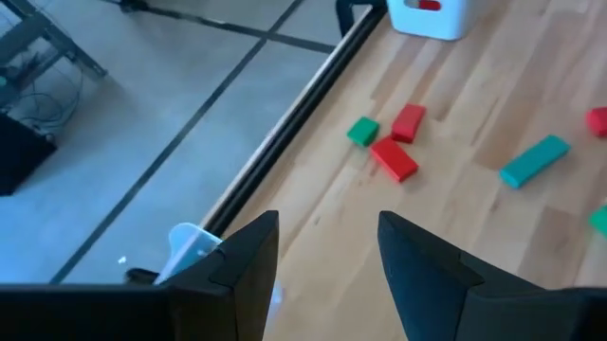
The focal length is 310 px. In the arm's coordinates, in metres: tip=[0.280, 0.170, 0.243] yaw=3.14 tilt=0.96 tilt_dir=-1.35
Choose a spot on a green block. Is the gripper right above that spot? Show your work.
Green block: at (363, 131)
Where the gripper would land: (393, 320)
Offset right in the picture ≈ -0.001 m
Offset up in the picture ≈ 0.232 m
Picture right, in the arm's axes = (cos(yaw), sin(yaw)) = (cos(3.14), sin(3.14)) = (-1.000, 0.002)
Picture up, in the arm's axes = (-sin(yaw), cos(yaw)) = (-0.002, -1.000)
Move = offset right × picture right + offset up × picture up = -0.001 × (-1.000, 0.002) + 0.232 × (-0.002, -1.000) = (0.001, -0.232) m
Target = tip + move = (0.280, 0.170) + (0.001, -0.232) = (0.281, -0.062) m
Distance to move = √(0.001² + (-0.232)²) = 0.232 m
Lined up (within 0.02 m)? 0.232 ≥ 0.02, so no
